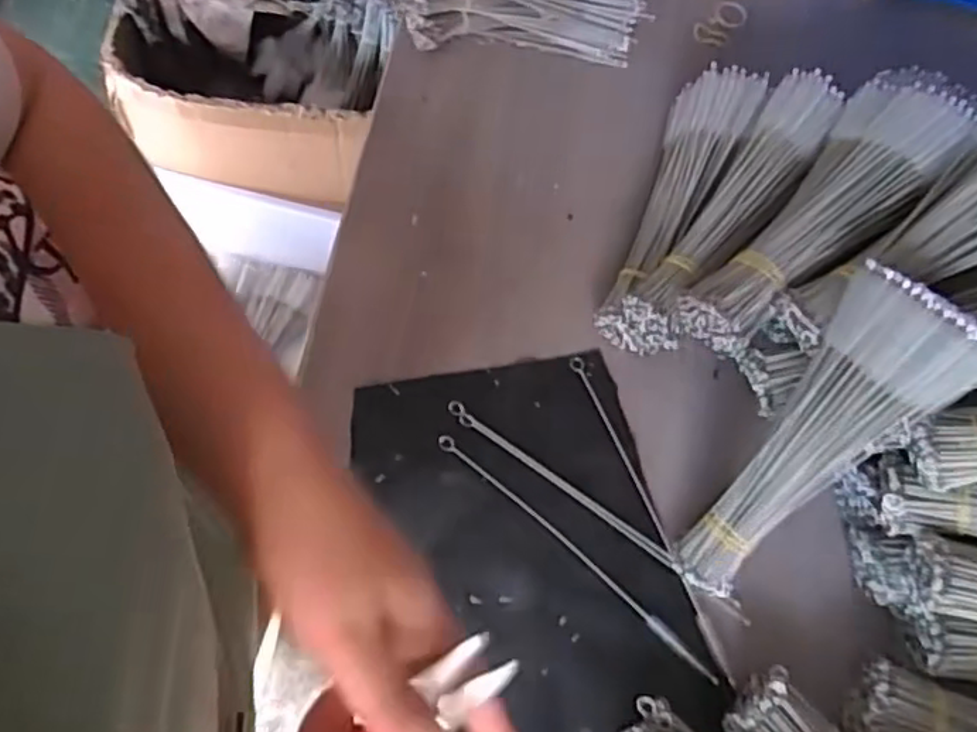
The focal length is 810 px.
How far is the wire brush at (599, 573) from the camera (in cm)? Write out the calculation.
Opposite edges: (440, 436), (721, 683)
Real span parallel to the image plane ≈ 25.9 cm
Apparent span = √((721 - 440)² + (683 - 436)²) = 374 px
Depth = focal length · real span / apparent span = 810 · 25.9 / 374 = 56.1 cm
